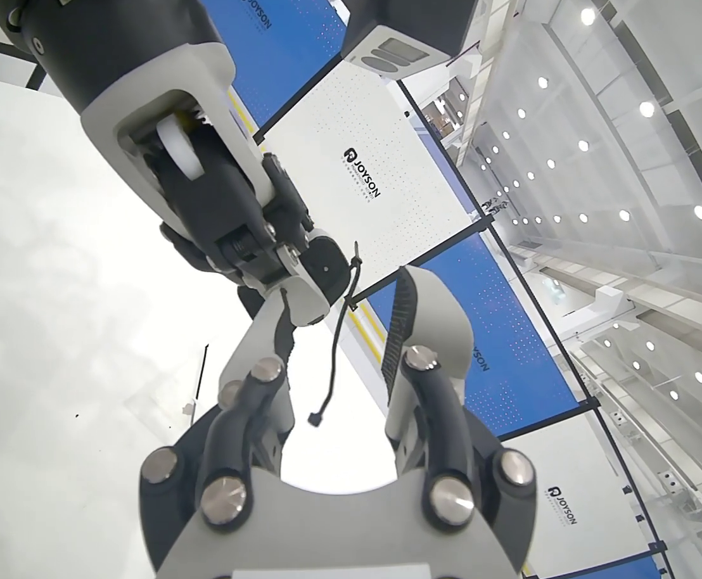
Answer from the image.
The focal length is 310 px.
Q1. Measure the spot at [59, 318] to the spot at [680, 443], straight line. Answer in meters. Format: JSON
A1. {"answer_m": 5.77}

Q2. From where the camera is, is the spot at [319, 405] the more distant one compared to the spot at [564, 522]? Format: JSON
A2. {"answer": false}

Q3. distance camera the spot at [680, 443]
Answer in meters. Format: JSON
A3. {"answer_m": 3.60}

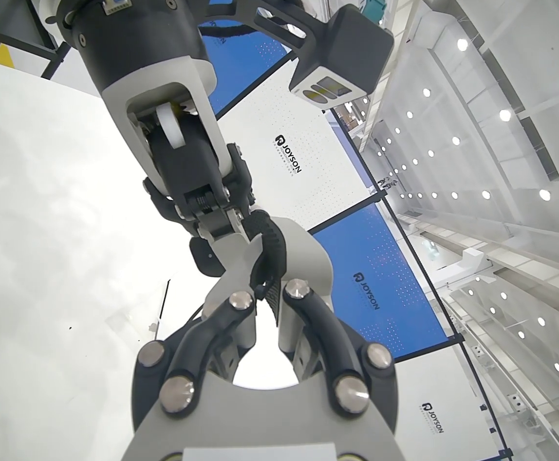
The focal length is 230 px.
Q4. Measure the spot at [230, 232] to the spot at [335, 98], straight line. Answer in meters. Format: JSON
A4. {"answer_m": 0.11}

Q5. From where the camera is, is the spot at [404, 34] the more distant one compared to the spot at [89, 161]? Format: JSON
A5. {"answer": true}

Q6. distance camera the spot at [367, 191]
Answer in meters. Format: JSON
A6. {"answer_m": 1.50}

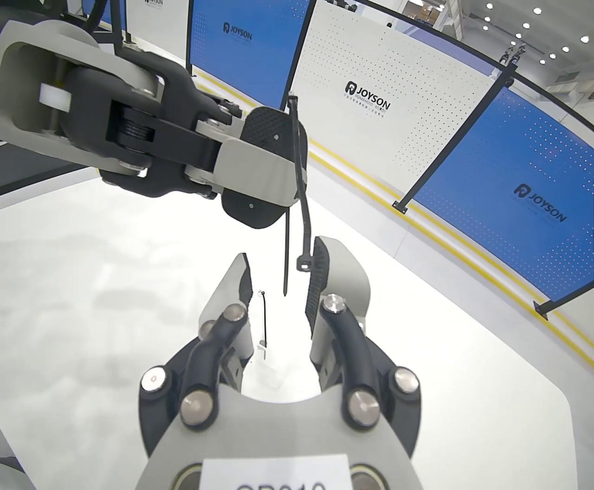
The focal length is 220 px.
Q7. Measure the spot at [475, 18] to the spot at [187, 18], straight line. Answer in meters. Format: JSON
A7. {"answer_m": 3.95}

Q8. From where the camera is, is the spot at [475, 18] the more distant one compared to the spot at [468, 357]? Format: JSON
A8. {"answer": true}

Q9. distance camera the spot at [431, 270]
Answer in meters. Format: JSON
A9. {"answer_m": 1.65}

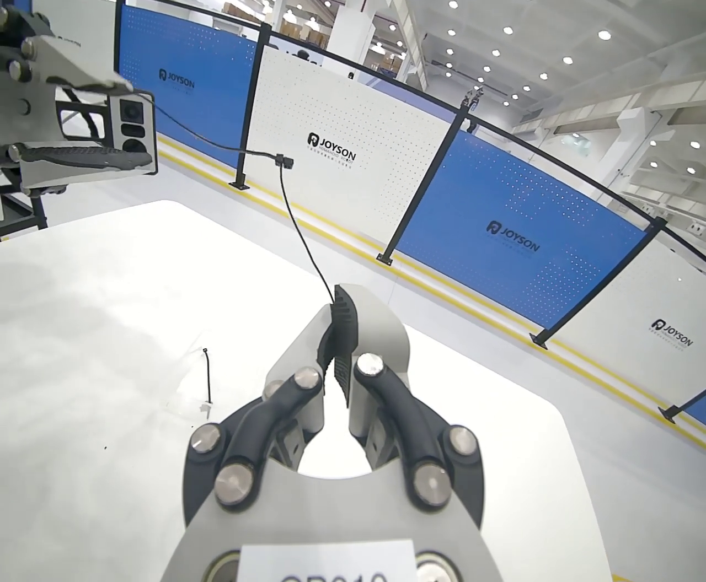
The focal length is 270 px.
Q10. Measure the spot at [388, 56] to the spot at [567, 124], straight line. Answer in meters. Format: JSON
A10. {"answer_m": 2.99}

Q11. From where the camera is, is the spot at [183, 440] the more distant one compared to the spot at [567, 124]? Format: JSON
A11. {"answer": false}

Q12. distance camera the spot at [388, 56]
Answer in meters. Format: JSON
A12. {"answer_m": 4.13}

